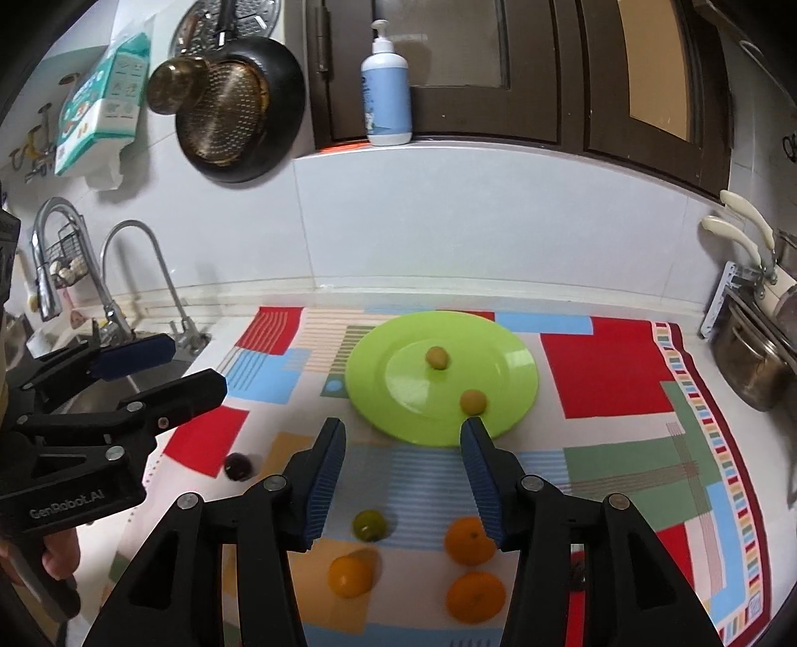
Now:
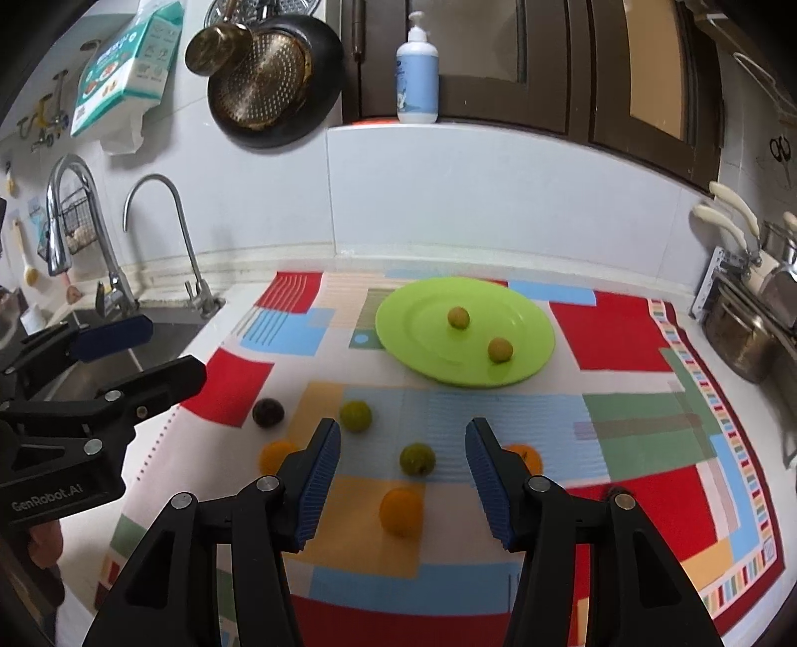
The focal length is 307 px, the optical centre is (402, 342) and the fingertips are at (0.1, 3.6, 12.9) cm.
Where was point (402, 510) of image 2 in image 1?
[354, 573]
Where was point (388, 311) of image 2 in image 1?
[364, 352]
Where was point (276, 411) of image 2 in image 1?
[244, 466]
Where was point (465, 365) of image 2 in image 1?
[435, 418]
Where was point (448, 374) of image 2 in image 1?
[415, 429]
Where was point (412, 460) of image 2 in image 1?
[364, 529]
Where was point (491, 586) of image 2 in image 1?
out of view
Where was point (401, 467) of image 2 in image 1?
[356, 532]
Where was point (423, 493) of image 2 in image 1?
[377, 558]
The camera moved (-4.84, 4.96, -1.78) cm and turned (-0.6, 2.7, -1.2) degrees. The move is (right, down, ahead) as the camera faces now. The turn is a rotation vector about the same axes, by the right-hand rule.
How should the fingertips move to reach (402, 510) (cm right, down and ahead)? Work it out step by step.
Same point in image 1: (354, 573)
Lens distortion: too large to triangulate
Depth ~ 18.1 cm
Right of the camera ~ 0.0 cm
Down from the camera ~ 11.1 cm
From the fingertips = (right, down, depth) - fingertips = (0.0, 11.1, 18.1) - (0.1, 3.6, 12.9) = (-0.1, 7.5, 5.2) cm
Between the fingers? no
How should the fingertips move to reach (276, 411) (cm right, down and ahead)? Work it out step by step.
Same point in image 1: (244, 466)
Lens distortion: too large to triangulate
Depth ~ 25.4 cm
Right of the camera ~ -11.4 cm
Down from the camera ~ 6.2 cm
From the fingertips = (right, down, depth) - fingertips = (-11.4, 6.2, 25.4) - (0.1, 3.6, 12.9) = (-11.5, 2.6, 12.5) cm
Between the fingers? no
